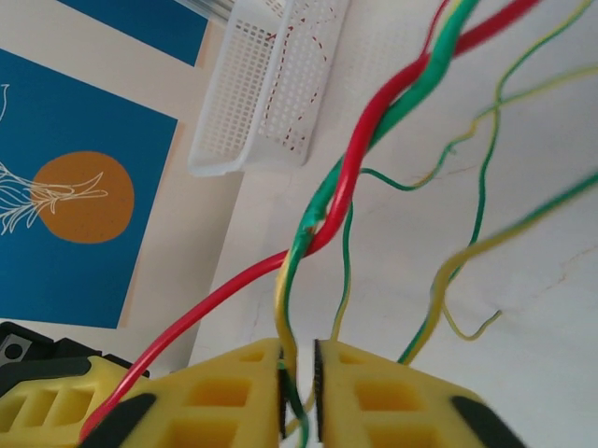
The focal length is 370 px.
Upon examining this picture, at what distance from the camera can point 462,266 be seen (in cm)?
28.0

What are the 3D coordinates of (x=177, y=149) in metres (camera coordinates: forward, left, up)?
(0.703, 0.230, 0.143)

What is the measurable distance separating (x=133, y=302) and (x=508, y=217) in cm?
64.8

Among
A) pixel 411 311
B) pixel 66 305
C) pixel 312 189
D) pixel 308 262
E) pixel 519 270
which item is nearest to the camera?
pixel 519 270

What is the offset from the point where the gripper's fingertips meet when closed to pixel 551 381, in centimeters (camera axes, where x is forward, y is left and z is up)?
(12.0, -14.8, -5.9)

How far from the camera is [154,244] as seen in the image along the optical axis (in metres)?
0.70

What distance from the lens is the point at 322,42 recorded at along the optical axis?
49.4 cm

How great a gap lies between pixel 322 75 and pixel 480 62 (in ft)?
0.78

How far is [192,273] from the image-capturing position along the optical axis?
2.432 feet

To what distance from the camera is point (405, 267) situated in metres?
0.32

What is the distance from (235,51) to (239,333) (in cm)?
48.6

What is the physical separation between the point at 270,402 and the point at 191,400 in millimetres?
14

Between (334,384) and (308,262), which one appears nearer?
(334,384)

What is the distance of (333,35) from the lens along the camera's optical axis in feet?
1.67

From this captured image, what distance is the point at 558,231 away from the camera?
0.757ft

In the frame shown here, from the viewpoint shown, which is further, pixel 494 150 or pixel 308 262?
pixel 308 262

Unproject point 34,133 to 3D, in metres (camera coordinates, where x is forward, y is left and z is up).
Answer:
(0.585, 0.423, 0.145)

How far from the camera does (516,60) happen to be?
285mm

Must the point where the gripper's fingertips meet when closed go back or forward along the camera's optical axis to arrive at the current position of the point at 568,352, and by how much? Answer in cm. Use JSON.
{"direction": "forward", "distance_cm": 11.7}

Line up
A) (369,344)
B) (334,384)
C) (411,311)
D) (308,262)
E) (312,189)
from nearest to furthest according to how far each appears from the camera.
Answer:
(334,384)
(411,311)
(369,344)
(308,262)
(312,189)

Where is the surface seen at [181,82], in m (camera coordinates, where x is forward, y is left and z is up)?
(0.695, 0.220, 0.269)

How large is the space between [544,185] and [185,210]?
61.4 cm

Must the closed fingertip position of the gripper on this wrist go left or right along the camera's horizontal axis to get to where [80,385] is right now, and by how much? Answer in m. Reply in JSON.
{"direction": "left", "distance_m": 0.070}

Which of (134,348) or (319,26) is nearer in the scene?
(319,26)

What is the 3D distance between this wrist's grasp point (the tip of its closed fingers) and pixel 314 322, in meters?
0.33

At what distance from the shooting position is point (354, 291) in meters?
0.37

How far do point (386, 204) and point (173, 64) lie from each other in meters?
0.53
